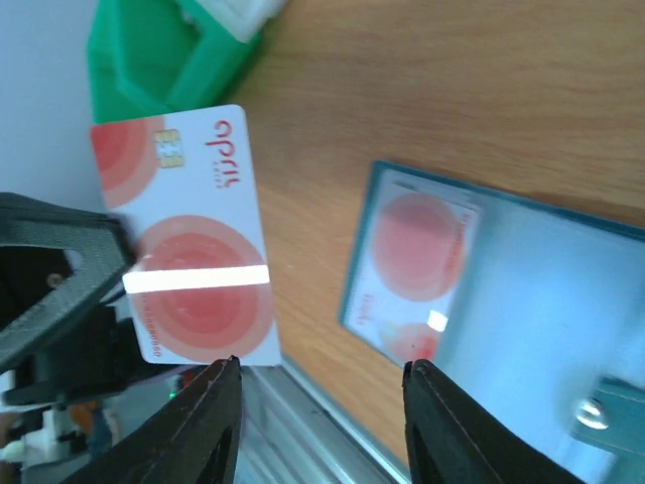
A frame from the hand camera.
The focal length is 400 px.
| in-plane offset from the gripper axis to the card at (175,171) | Left: 4.5 centimetres, up: 3.8 centimetres |
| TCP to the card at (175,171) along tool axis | 4.7 centimetres |
